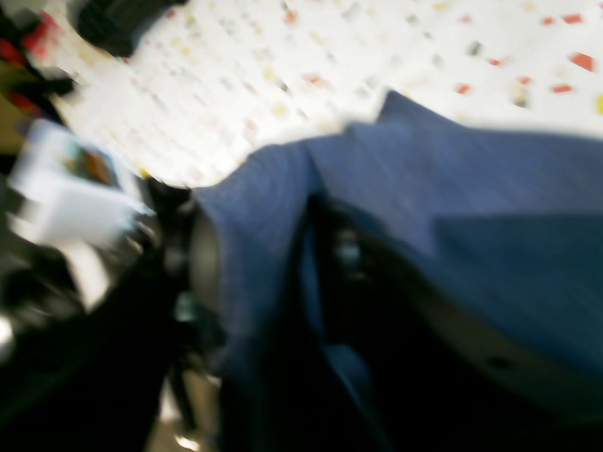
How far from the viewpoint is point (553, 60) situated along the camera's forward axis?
0.208 m

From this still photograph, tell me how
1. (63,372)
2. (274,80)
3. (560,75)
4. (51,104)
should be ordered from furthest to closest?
(51,104)
(274,80)
(560,75)
(63,372)

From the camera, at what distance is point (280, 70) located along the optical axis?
28.1 centimetres

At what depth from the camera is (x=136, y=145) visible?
316 mm

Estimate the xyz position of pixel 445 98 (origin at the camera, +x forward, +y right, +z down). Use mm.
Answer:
(225, 89, -80)

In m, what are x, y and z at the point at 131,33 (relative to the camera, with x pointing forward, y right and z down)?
(0.338, -0.173, -0.196)

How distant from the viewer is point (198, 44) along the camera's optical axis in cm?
32.9

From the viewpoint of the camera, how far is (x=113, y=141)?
1.082 ft

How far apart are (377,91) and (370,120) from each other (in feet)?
0.073

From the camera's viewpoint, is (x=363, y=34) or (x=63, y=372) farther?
(x=363, y=34)

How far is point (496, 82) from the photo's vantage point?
217mm

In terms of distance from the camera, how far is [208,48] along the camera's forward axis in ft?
1.055

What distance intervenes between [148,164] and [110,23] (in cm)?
16.4

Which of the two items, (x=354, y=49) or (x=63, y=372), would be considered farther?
(x=354, y=49)

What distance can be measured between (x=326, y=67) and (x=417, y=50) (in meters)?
0.064

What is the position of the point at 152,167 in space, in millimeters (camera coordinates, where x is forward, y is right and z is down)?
(299, -133, -52)

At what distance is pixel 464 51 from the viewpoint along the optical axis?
0.751ft

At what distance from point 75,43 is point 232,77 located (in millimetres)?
285

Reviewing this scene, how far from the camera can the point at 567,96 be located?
20.0cm

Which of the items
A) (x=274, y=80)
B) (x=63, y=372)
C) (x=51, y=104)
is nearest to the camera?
(x=63, y=372)

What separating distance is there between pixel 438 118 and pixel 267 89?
0.134 metres

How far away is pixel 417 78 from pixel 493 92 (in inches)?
1.81

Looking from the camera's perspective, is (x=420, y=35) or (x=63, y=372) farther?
(x=420, y=35)
